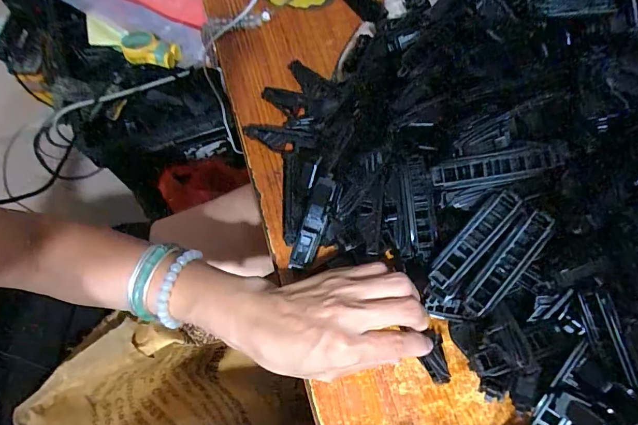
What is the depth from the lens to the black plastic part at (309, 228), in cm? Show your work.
Opposite edges: (330, 177), (298, 268)
True size parallel to the image plane: about 7.6 cm
Size in the image = sqrt((330 - 298)^2 + (268 - 177)^2) = 96 px
Focal length: about 400 px
Distance = focal length * true size / size in the image = 400 * 7.6 / 96 = 31.7 cm
